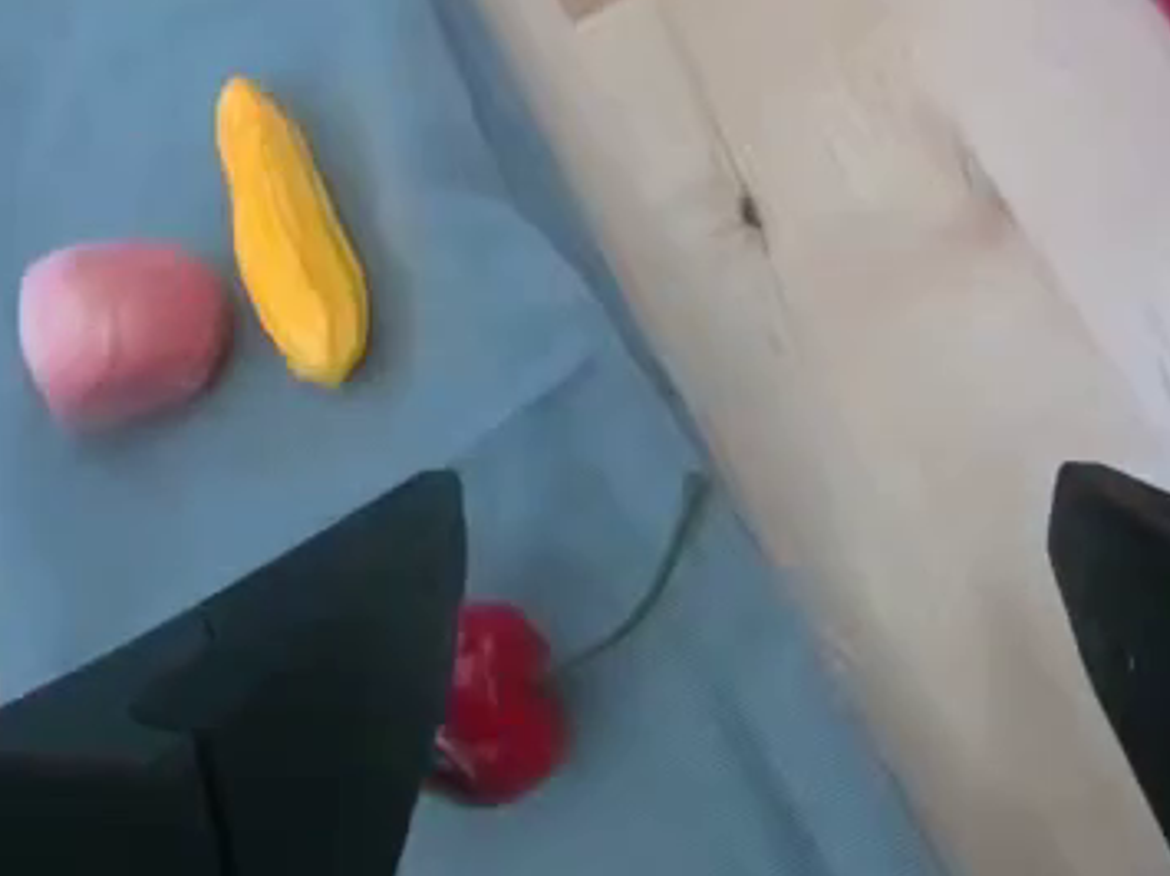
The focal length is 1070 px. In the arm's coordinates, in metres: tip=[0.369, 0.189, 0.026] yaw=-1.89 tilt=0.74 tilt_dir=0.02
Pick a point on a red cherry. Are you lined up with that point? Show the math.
Red cherry: pixel (482, 699)
Spot straight below the gripper: (824, 547)
Offset right in the picture ≈ -0.040 m
Offset up in the picture ≈ -0.020 m
Picture right, in the arm's axes = (cos(yaw), sin(yaw)) = (cos(-1.89), sin(-1.89)) = (-0.314, -0.949)
Picture up, in the arm's axes = (-sin(yaw), cos(yaw)) = (0.949, -0.314)
Move = offset right × picture right + offset up × picture up = -0.040 × (-0.314, -0.949) + (-0.020) × (0.949, -0.314) = (-0.006, 0.044) m
New position = tip + move = (0.369, 0.189) + (-0.006, 0.044) = (0.363, 0.233) m
Length of the move = √((-0.006)² + 0.044²) = 0.044 m
Lined up (within 0.02 m)? 0.044 ≥ 0.02, so no
